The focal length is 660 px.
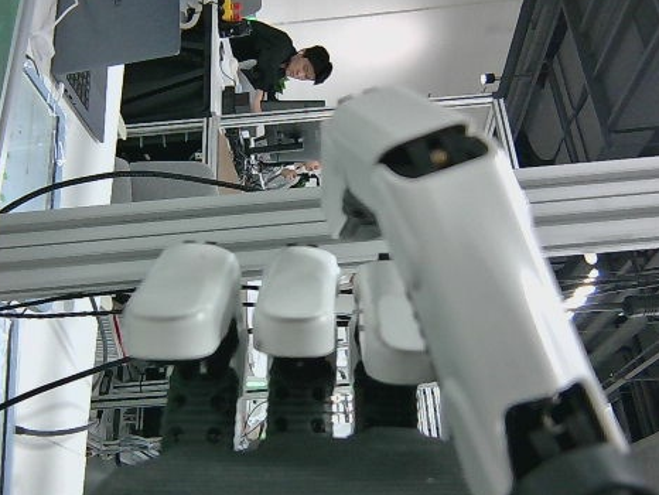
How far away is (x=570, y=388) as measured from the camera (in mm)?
95

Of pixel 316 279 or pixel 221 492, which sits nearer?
pixel 221 492

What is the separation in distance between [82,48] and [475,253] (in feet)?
3.661

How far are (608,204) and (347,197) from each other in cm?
37.1

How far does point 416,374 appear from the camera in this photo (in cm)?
15.9

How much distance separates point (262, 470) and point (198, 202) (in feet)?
1.316

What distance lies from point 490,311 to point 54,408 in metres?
1.033

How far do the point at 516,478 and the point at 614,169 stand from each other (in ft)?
1.429

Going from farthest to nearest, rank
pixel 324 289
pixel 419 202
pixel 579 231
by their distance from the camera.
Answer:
1. pixel 579 231
2. pixel 324 289
3. pixel 419 202

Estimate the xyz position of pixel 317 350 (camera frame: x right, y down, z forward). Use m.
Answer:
(-0.003, 0.027, 0.172)

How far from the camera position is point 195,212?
481mm

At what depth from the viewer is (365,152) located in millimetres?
123

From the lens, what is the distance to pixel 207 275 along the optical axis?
0.163 meters

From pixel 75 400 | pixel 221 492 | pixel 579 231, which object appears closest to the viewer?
pixel 221 492

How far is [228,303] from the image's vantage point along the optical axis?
164 mm

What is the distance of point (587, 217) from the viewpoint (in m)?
0.466

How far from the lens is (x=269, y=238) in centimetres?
46.8

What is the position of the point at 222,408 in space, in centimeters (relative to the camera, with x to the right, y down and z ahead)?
(-2.8, 4.2, 17.0)

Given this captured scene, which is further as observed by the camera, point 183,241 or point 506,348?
point 183,241

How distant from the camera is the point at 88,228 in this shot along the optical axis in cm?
47.7

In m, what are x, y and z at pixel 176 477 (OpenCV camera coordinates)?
(-0.022, 0.033, 0.092)
